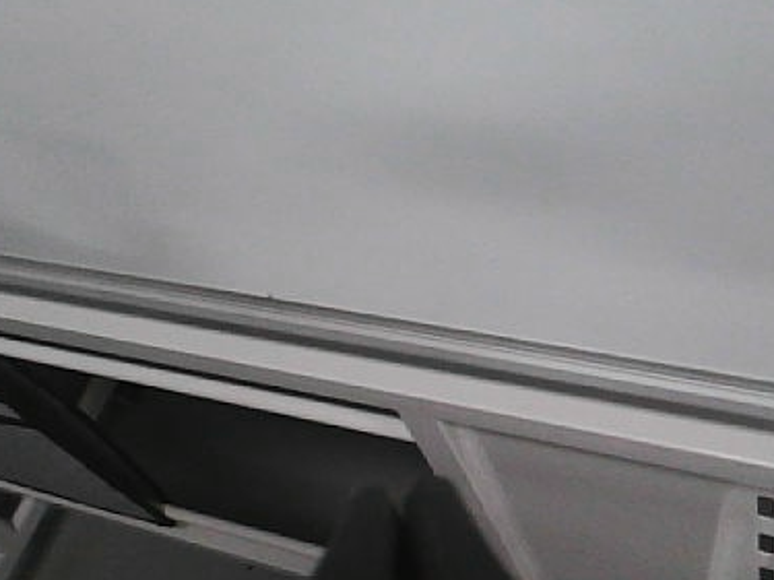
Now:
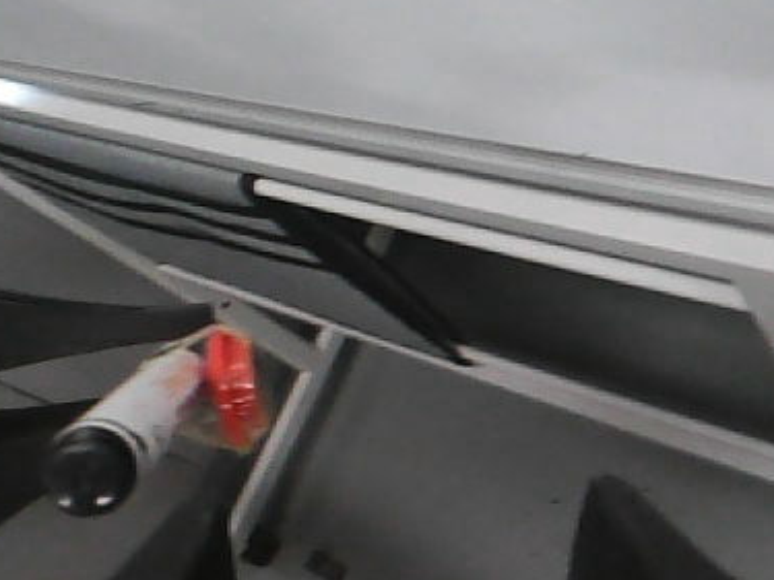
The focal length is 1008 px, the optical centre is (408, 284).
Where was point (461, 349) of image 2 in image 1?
[165, 510]
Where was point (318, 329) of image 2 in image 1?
[17, 501]
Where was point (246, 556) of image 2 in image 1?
out of view
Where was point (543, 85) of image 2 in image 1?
[231, 235]
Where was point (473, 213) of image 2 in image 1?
[174, 356]
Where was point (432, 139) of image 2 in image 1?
[135, 284]
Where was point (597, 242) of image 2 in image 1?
[285, 380]
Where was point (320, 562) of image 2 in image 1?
out of view
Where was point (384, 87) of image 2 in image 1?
[91, 234]
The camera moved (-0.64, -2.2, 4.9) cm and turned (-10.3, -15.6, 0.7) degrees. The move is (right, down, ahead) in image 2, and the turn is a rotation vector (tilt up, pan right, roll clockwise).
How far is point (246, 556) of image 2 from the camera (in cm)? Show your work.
Match in image 1: out of view, so can't triangulate
Estimated depth ≈ 139.0 cm
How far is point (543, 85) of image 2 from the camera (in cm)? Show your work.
Match in image 1: (231, 235)
Lens distortion: small
With the camera's turn undone = (231, 235) rotated by (10.3, 15.6, -0.7) degrees = (506, 51)
Parallax in x = 506 − 543 = -37 px
Pixels from centre = 506 − 408 = 98 px
Depth = (focal length × move right − pixels from centre × move ahead) / parallax = (1008 × (-0.64) − 98 × 4.9) / (-37) = (-645.12 − 480.2) / (-37) = -1125.32 / (-37) = 30.4 cm
